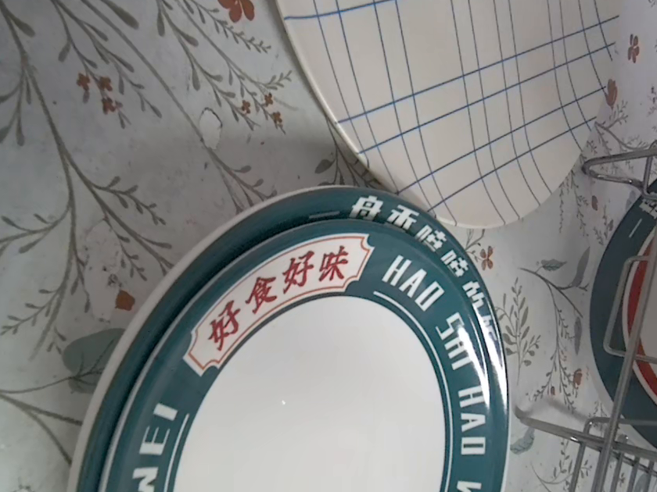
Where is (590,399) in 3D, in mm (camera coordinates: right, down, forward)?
(174, 99, 367)

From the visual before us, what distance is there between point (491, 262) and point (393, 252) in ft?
0.358

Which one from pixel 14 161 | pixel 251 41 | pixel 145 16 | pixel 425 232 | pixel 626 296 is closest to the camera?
pixel 14 161

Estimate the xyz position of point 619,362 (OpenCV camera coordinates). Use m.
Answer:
(0.163, 0.064, 0.315)

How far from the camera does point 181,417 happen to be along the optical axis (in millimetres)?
146

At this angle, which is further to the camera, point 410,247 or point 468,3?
point 468,3

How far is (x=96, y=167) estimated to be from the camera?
154 mm

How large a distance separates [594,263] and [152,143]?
0.995ft

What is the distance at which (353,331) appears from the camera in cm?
20.6

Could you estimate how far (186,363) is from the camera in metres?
0.143

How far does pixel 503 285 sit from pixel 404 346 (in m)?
0.099

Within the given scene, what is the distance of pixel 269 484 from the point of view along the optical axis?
0.188 meters

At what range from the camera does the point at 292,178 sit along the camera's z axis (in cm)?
20.4

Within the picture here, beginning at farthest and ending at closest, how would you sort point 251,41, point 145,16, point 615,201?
point 615,201
point 251,41
point 145,16

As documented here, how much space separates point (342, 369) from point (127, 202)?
3.98 inches

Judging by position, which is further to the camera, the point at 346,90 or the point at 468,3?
the point at 468,3

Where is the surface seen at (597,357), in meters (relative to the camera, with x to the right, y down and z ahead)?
(0.156, 0.063, 0.324)

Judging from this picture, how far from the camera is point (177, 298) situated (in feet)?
0.455

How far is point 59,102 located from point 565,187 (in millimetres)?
286

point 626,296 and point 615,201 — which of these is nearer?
point 626,296

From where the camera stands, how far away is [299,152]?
0.674ft

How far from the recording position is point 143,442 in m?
0.133

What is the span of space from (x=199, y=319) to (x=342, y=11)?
0.422 ft
